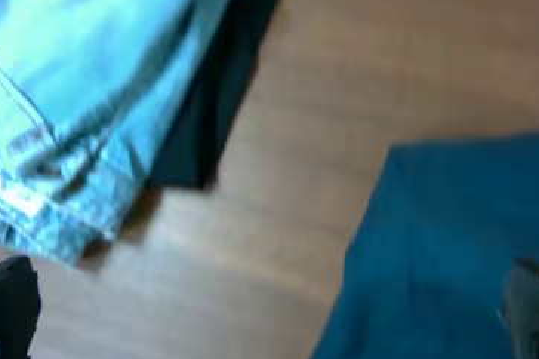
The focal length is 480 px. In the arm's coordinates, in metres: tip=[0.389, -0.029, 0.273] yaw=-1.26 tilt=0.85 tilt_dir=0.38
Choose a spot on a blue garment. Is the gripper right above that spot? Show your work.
Blue garment: at (58, 14)
Where the gripper would land: (302, 303)
Gap right in the image ≈ -0.190 m
Gap up in the image ≈ 0.209 m
Image right, in the arm's axes = (cos(yaw), sin(yaw)) = (cos(-1.26), sin(-1.26)) = (0.306, -0.952)
Image up, in the arm's axes = (-sin(yaw), cos(yaw)) = (0.952, 0.306)
Move = gap right × image right + gap up × image up = -0.190 × (0.306, -0.952) + 0.209 × (0.952, 0.306) = (0.141, 0.245) m
Target = tip + move = (0.389, -0.029) + (0.141, 0.245) = (0.530, 0.216) m
Distance to move = √(0.141² + 0.245²) = 0.283 m
Lined up (within 0.02 m)? 0.283 ≥ 0.02, so no
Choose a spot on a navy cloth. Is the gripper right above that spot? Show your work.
Navy cloth: at (483, 203)
Where the gripper would land: (302, 303)
Gap right in the image ≈ 0.134 m
Gap up in the image ≈ 0.068 m
Image right, in the arm's axes = (cos(yaw), sin(yaw)) = (cos(-1.26), sin(-1.26)) = (0.306, -0.952)
Image up, in the arm's axes = (-sin(yaw), cos(yaw)) = (0.952, 0.306)
Move = gap right × image right + gap up × image up = 0.134 × (0.306, -0.952) + 0.068 × (0.952, 0.306) = (0.106, -0.107) m
Target = tip + move = (0.389, -0.029) + (0.106, -0.107) = (0.495, -0.136) m
Distance to move = √(0.106² + (-0.107)²) = 0.151 m
Lined up (within 0.02 m)? 0.151 ≥ 0.02, so no
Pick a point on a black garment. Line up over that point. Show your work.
Black garment: at (187, 162)
Where the gripper would land: (302, 303)
Gap right in the image ≈ -0.087 m
Gap up in the image ≈ 0.099 m
Image right, in the arm's axes = (cos(yaw), sin(yaw)) = (cos(-1.26), sin(-1.26)) = (0.306, -0.952)
Image up, in the arm's axes = (-sin(yaw), cos(yaw)) = (0.952, 0.306)
Move = gap right × image right + gap up × image up = -0.087 × (0.306, -0.952) + 0.099 × (0.952, 0.306) = (0.068, 0.113) m
Target = tip + move = (0.389, -0.029) + (0.068, 0.113) = (0.457, 0.084) m
Distance to move = √(0.068² + 0.113²) = 0.132 m
Already lined up (within 0.02 m)? 0.132 ≥ 0.02, so no
